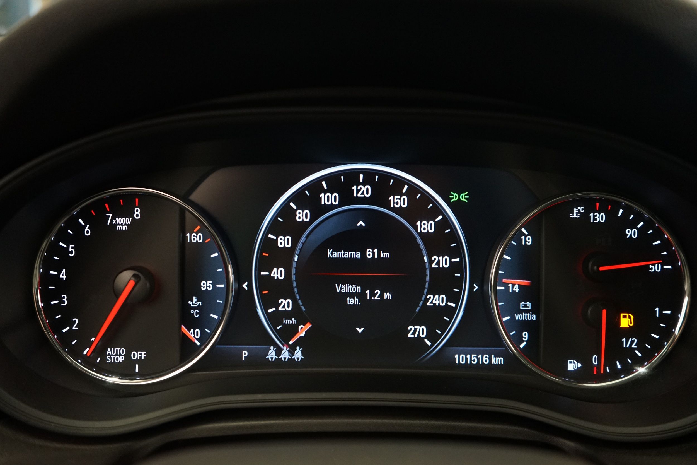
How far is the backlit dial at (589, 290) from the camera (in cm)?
30.5
